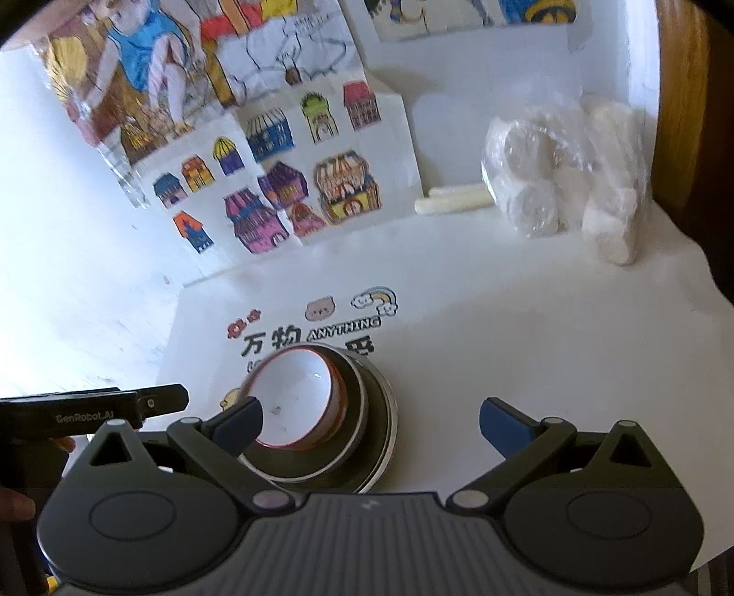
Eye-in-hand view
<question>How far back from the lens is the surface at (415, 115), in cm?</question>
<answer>36.3 cm.</answer>
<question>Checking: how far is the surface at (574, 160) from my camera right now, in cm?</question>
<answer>27.5 cm.</answer>
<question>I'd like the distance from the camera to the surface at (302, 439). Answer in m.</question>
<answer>0.241 m.</answer>
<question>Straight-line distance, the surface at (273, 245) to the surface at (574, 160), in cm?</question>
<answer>42.9 cm.</answer>
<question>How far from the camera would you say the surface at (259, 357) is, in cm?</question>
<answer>40.3 cm.</answer>
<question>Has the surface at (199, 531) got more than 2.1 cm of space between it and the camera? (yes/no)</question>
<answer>Yes.</answer>
